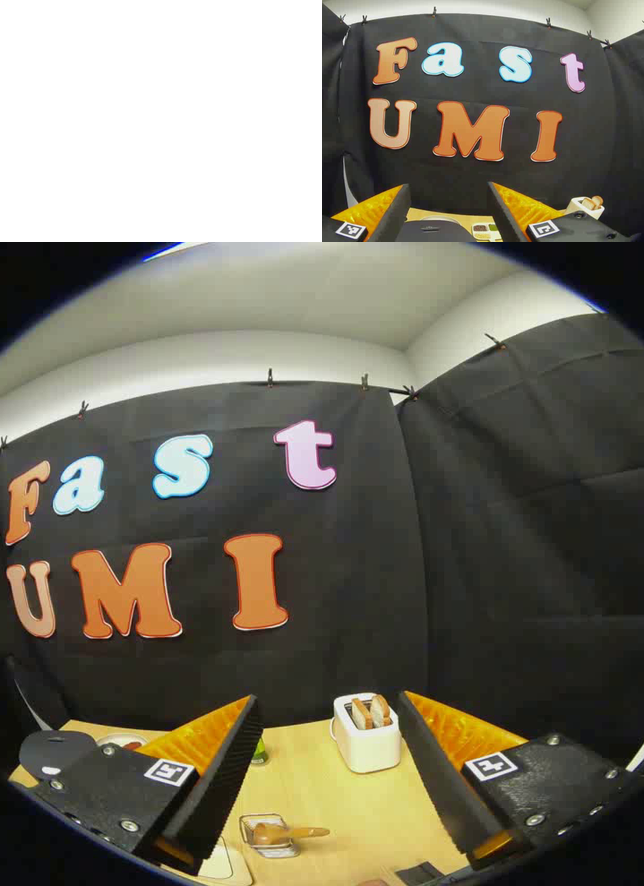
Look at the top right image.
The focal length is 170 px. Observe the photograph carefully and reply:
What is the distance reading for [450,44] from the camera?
34.17 inches

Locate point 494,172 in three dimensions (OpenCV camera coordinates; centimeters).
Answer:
(7.1, 30.7, 83.7)

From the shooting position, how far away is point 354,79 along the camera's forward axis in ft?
2.73

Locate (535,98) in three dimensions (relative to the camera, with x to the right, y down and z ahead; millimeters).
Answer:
(288, -134, 866)

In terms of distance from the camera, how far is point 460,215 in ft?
2.56

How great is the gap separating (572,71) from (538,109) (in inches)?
14.87

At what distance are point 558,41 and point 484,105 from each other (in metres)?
0.71

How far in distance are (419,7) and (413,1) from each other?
10.9 centimetres

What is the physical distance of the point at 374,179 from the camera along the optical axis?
88.6 cm

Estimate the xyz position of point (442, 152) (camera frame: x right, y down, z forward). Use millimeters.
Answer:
(-208, 188, 832)

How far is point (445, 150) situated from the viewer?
32.76 inches

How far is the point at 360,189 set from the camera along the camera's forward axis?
846 millimetres

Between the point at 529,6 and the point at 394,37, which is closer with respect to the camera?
the point at 394,37

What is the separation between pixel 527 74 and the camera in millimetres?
874

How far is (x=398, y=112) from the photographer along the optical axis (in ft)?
2.77

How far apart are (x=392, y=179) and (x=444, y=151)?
39.9 centimetres

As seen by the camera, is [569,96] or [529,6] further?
[529,6]

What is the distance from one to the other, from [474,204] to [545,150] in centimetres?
50.7

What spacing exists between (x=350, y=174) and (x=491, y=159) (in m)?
0.95

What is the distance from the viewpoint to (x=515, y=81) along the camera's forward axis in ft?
2.85

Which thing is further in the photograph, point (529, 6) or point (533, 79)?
point (529, 6)
